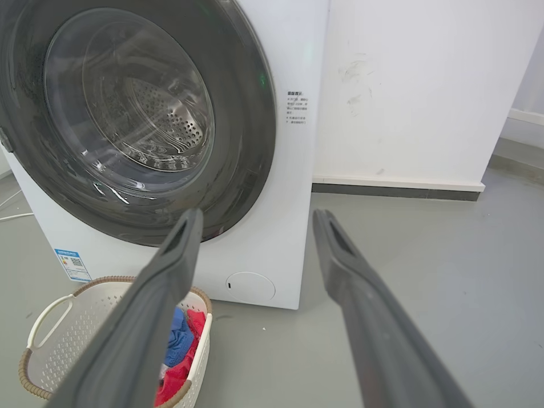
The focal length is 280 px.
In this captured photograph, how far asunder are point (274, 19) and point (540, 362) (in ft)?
2.757

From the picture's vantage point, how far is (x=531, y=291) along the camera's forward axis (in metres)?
0.763

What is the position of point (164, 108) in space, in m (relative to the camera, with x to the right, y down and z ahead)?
(-0.184, -0.163, 0.469)

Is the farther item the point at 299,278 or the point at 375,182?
the point at 375,182

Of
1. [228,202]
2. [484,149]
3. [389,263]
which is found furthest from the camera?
[484,149]

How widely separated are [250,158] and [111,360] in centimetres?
37.4

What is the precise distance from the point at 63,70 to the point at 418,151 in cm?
104.5

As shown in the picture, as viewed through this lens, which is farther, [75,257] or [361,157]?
[361,157]

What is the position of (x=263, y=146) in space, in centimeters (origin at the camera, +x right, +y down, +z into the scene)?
(-1.3, -8.1, 40.1)

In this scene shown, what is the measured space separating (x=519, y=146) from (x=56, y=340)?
1956 millimetres

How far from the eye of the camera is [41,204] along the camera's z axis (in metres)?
0.570

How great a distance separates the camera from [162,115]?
0.478 meters

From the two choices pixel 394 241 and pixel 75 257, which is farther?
pixel 394 241

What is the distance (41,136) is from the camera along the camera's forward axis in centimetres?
46.4

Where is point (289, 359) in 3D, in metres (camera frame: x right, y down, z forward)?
(0.035, 0.331, 0.603)

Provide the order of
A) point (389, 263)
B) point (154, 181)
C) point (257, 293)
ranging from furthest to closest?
point (389, 263) > point (257, 293) > point (154, 181)

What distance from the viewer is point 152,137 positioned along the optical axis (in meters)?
0.504

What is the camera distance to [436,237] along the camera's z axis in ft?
3.104

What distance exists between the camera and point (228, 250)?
583 millimetres

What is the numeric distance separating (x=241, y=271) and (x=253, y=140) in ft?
1.053

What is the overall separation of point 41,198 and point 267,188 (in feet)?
1.604

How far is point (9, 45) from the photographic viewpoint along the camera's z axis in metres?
0.378

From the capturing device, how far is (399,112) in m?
0.965
